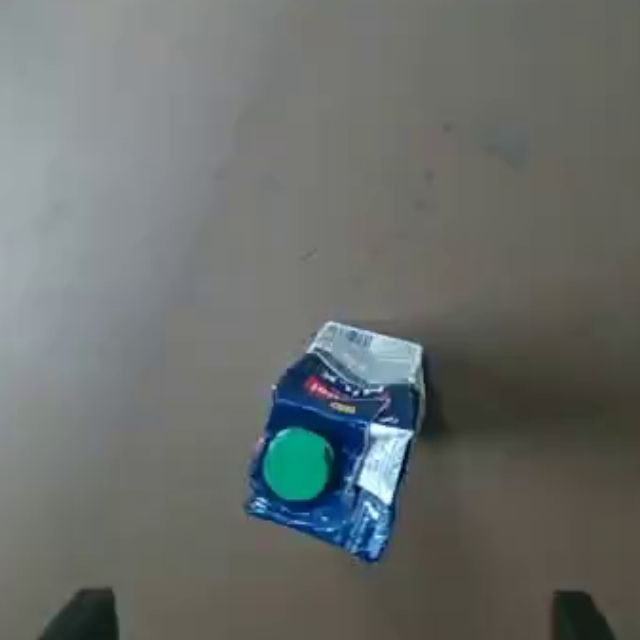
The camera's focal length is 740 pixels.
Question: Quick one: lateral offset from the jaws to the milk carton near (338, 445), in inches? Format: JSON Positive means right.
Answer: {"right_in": -0.5}

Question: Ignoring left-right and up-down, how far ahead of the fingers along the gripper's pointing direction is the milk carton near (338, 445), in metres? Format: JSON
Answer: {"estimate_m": 0.187}

